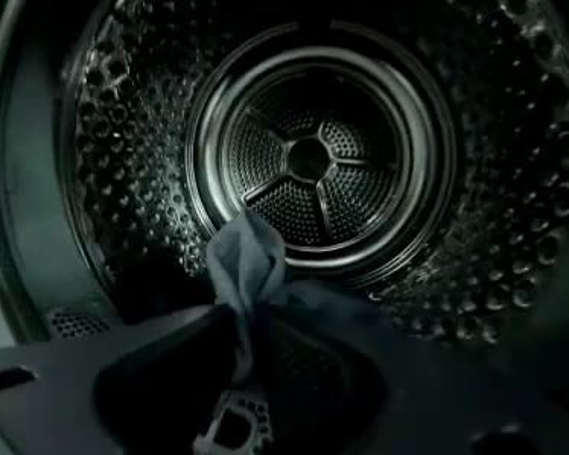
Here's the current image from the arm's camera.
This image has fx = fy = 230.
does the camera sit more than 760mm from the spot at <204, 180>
no
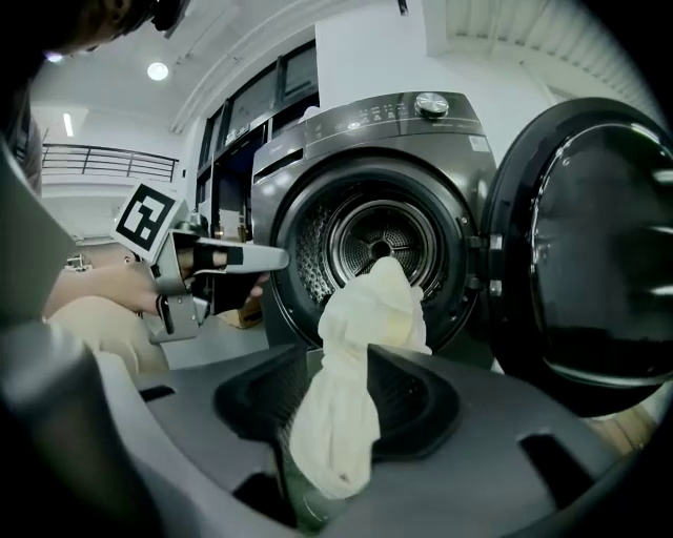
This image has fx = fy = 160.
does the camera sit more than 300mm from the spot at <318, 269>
yes
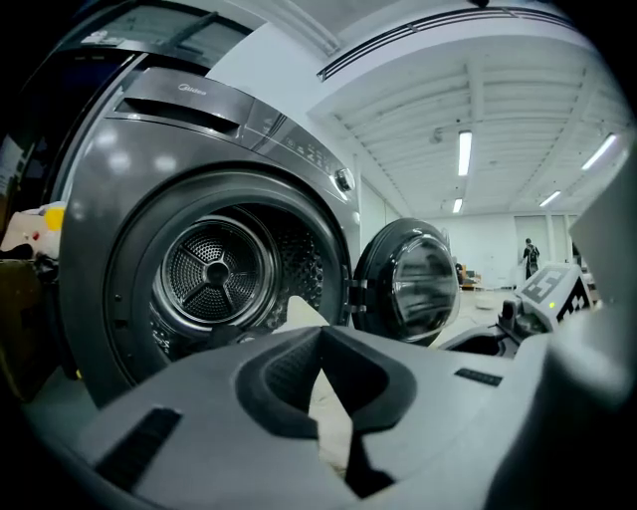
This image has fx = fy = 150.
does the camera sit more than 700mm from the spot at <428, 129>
yes
